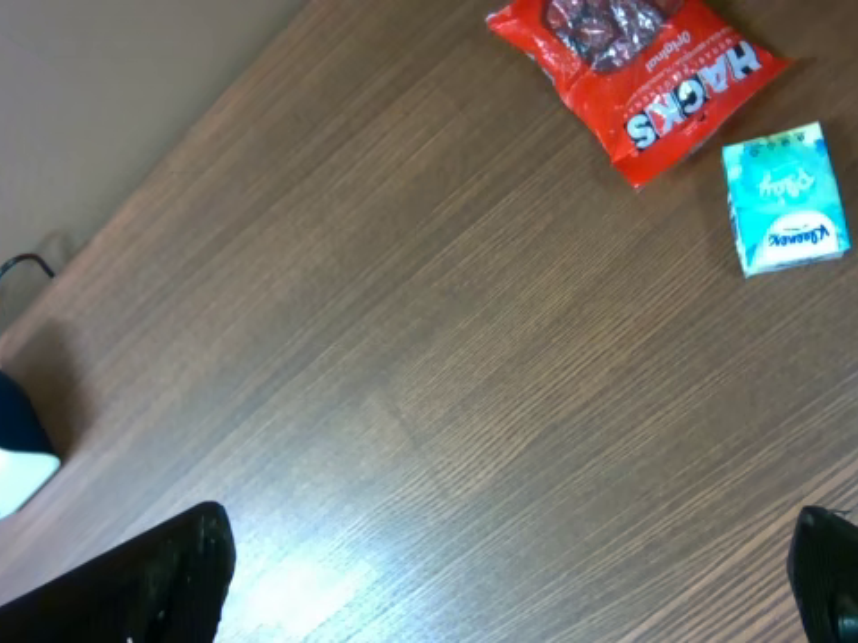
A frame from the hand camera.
> If the gripper moved right, as seen from its wrist camera, would that carry it toward the teal packet at pixel (789,217)?
Yes.
> Swinging the camera left or right: which one points it more away from the teal packet at pixel (789,217)?
Left.
> Would cropping away the left half of the photo leave the part of the red snack bag at pixel (653,68) in it?
Yes.
